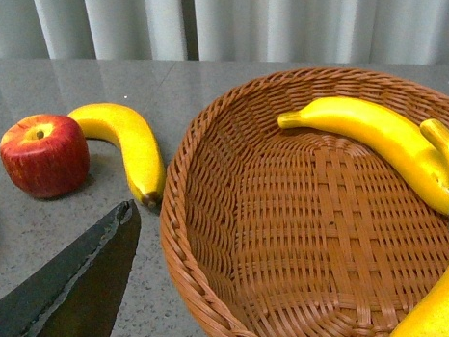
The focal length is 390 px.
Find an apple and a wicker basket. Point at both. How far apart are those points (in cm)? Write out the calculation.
Apple: at (44, 148), depth ~ 31.1 cm
Wicker basket: at (300, 243), depth ~ 27.7 cm
Gap across the image ~ 21.4 cm
Depth gap = 31.1 - 27.7 = 3.4 cm
Straight-line distance = sqrt(gap across the image**2 + depth gap**2) = sqrt(21.4**2 + 3.4**2) = 21.7 cm
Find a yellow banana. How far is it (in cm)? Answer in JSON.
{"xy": [365, 121], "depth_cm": 36.3}
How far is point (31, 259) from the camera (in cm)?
27.8
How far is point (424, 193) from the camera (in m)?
0.303
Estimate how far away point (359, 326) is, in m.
0.222
